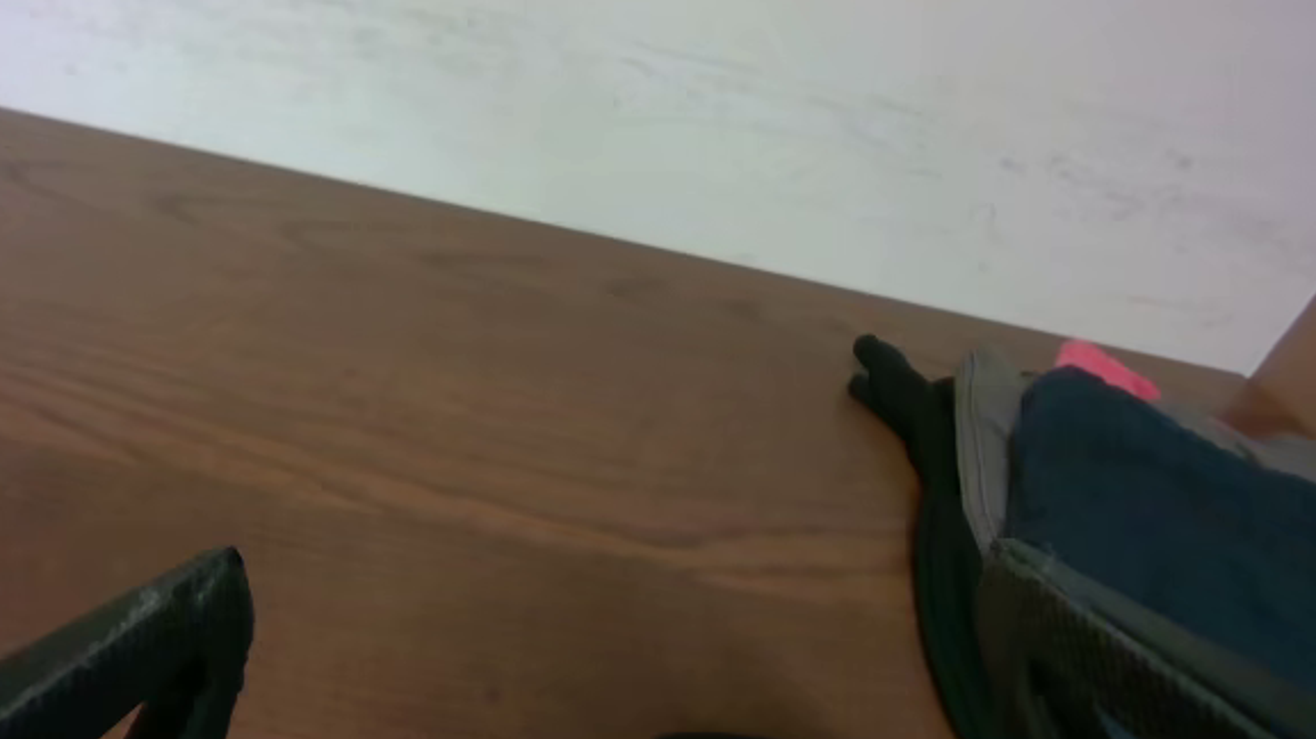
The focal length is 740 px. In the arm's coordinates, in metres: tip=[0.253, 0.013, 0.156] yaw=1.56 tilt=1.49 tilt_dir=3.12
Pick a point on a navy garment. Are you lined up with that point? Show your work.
Navy garment: pixel (1203, 532)
Going straight down, the gripper lands: below the image
Offset right in the image ≈ 0.291 m
Offset up in the image ≈ 0.182 m
Image right, in the arm's axes = (cos(yaw), sin(yaw)) = (cos(1.56), sin(1.56)) = (0.011, 1.000)
Image up, in the arm's axes = (-sin(yaw), cos(yaw)) = (-1.000, 0.011)
Move = offset right × image right + offset up × image up = 0.291 × (0.011, 1.000) + 0.182 × (-1.000, 0.011) = (-0.179, 0.293) m
Goal = tip + move = (0.253, 0.013) + (-0.179, 0.293) = (0.074, 0.306) m
Length of the move = √((-0.179)² + 0.293²) = 0.343 m
Lined up (within 0.02 m)? 0.343 ≥ 0.02, so no
